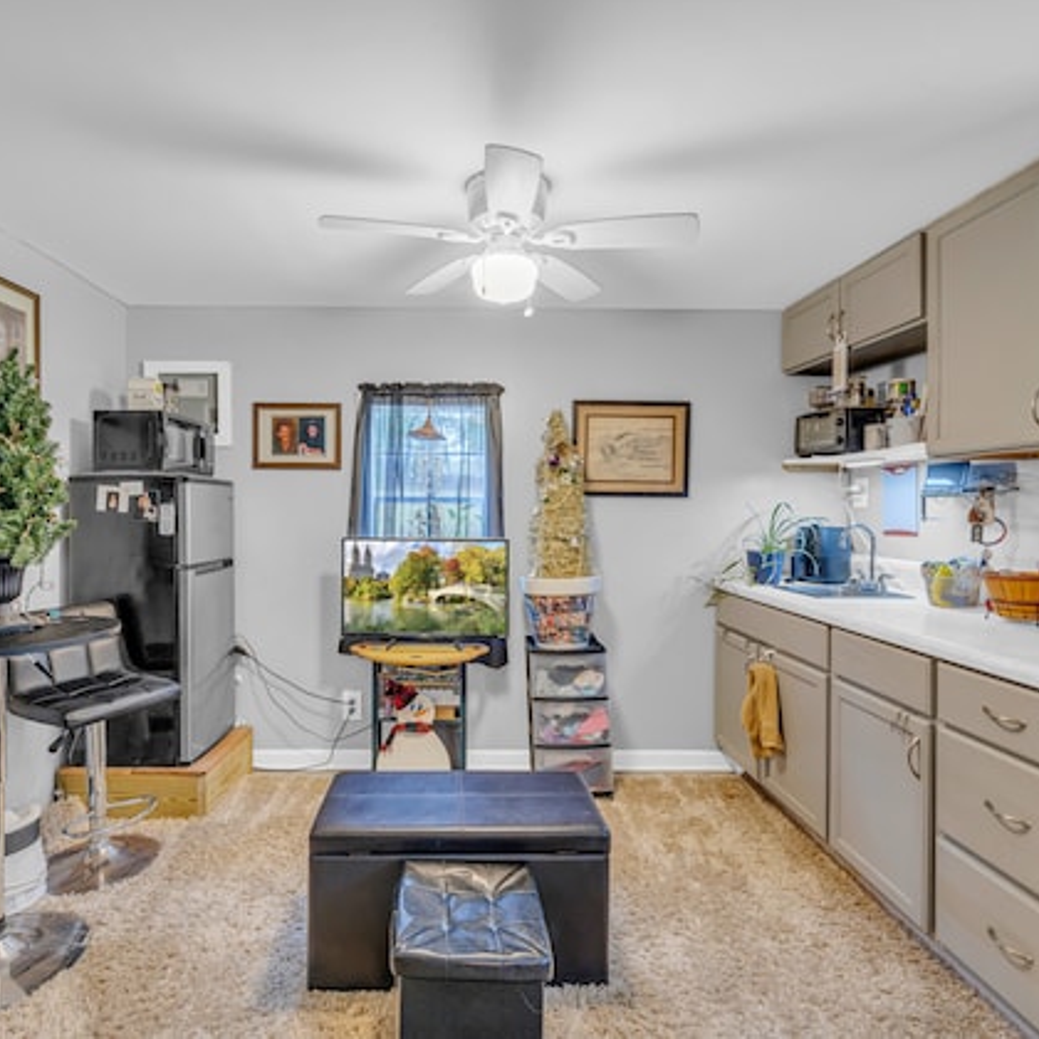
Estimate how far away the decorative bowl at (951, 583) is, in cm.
264.8
